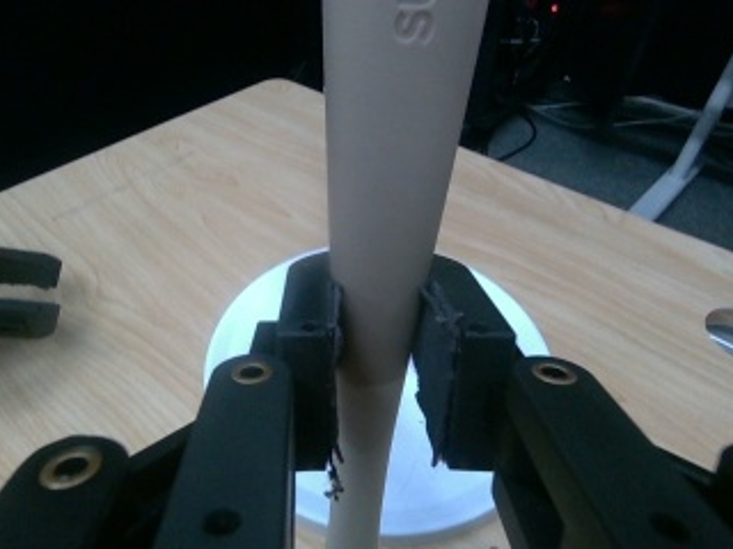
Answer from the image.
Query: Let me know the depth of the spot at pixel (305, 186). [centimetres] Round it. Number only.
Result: 46
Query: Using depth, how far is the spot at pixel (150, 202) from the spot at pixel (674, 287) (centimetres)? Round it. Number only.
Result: 43
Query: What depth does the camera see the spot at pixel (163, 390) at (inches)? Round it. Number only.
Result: 12
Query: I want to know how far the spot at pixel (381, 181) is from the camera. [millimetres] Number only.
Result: 74
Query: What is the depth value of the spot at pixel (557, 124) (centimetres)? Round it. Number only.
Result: 187
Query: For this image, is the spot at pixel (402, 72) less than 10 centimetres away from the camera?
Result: Yes
